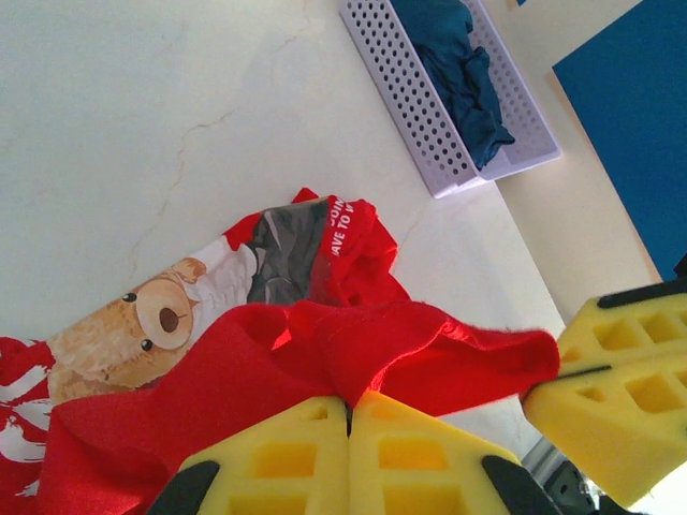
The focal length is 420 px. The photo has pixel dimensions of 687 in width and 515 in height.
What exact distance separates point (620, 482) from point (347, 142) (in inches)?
18.16

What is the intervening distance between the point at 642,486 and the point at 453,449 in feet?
0.256

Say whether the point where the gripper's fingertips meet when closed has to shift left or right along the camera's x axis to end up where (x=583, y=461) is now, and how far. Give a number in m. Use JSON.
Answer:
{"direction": "right", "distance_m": 0.065}

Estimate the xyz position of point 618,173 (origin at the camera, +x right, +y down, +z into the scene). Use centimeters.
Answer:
(40.1, -12.2, 61.0)

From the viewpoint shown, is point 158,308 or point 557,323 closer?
point 158,308

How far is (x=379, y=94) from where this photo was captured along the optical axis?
587 mm

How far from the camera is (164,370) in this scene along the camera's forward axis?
0.296 m

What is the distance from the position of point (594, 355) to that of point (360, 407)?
3.18 inches

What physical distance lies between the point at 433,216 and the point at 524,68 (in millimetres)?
322

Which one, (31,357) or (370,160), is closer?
(31,357)

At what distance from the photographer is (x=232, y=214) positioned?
1.315 ft

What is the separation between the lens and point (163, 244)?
0.356 meters

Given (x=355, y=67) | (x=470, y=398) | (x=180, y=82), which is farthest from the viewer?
(x=355, y=67)

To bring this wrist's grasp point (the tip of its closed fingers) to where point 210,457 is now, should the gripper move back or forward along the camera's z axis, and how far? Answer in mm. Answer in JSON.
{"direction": "back", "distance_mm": 28}

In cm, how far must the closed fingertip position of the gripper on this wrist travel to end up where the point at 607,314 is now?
9.1

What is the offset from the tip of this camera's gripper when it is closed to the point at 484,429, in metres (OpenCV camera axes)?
(0.160, 0.165, 0.390)

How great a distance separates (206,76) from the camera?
43.8cm

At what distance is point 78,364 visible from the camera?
0.269 metres

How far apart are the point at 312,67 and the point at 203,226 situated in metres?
0.275

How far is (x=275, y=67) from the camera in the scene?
1.628ft

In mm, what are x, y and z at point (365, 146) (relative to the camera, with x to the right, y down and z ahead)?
(27, -140, 536)

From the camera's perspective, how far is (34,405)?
254mm

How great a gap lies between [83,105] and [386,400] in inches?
15.40

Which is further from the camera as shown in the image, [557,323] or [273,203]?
[557,323]

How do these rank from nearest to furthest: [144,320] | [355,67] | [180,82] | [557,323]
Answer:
[144,320] → [180,82] → [355,67] → [557,323]

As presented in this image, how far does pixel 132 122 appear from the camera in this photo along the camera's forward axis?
0.376m

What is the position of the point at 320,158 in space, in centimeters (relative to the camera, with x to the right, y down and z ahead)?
(-2.7, -11.4, 48.7)
